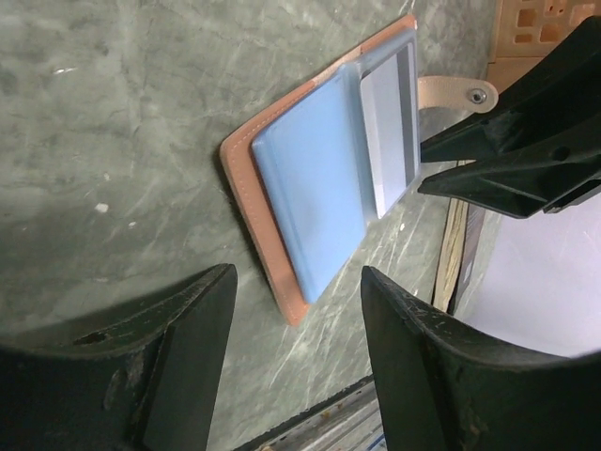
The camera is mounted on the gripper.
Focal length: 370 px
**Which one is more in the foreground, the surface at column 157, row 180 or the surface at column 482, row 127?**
The surface at column 157, row 180.

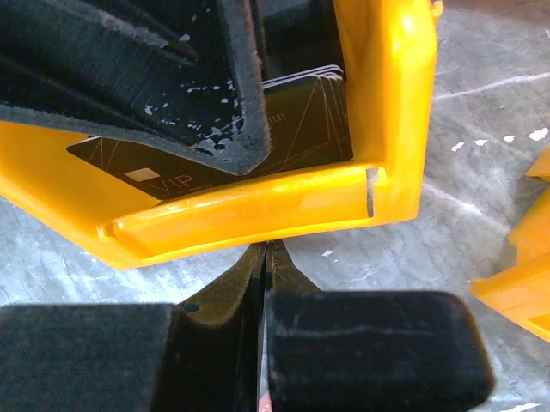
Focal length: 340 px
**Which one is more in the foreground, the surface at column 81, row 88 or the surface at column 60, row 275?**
The surface at column 81, row 88.

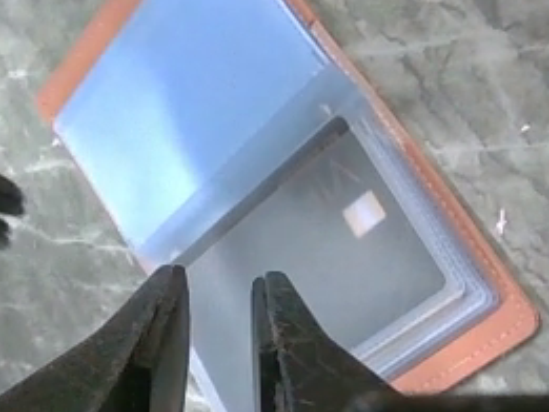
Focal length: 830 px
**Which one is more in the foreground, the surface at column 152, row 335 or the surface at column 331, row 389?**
The surface at column 331, row 389.

